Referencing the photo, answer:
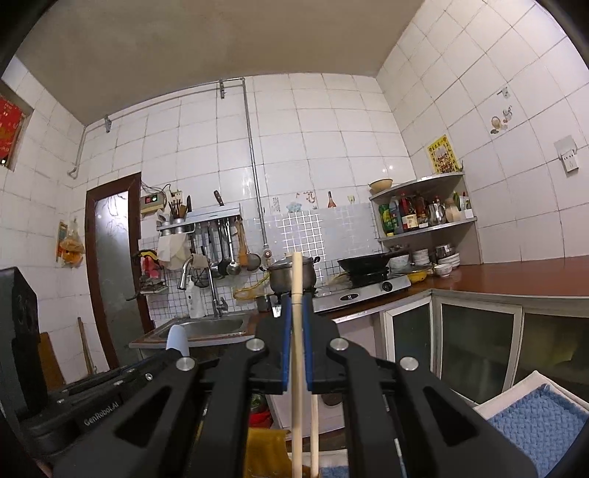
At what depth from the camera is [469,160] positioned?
43.69 inches

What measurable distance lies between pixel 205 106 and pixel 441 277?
217.5 cm

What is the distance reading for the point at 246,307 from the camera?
54.86 inches

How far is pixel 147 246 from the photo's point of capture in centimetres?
138.5

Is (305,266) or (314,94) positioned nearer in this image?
(305,266)

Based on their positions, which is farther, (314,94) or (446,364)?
(314,94)

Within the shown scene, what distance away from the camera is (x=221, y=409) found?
0.05 meters

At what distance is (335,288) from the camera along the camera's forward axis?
1183mm

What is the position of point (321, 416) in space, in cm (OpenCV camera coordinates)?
(13.8, 91.9, 92.1)

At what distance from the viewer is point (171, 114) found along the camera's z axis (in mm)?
1515

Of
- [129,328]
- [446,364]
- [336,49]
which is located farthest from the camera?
[336,49]

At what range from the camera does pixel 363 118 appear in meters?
1.74

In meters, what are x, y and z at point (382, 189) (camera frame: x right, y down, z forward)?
(0.633, -0.377, 1.518)

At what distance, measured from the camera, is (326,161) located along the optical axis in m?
1.63

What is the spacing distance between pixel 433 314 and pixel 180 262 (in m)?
1.48

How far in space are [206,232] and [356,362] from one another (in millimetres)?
1467

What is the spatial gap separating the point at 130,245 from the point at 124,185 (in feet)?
1.67
